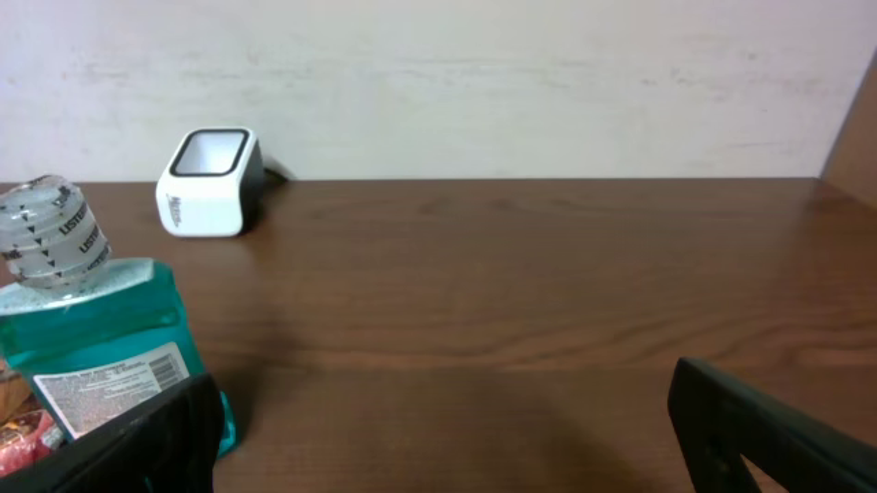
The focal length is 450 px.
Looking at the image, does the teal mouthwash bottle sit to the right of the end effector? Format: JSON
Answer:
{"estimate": false}
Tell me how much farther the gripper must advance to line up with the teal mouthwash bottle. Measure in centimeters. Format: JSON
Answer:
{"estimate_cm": 8.0}
